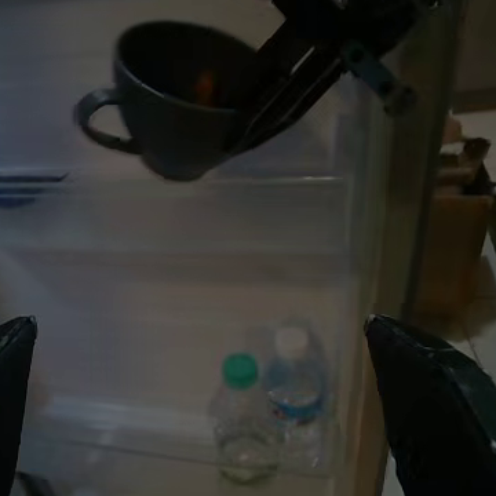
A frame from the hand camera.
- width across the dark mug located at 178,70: 6.6 cm.
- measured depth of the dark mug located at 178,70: 30.5 cm.
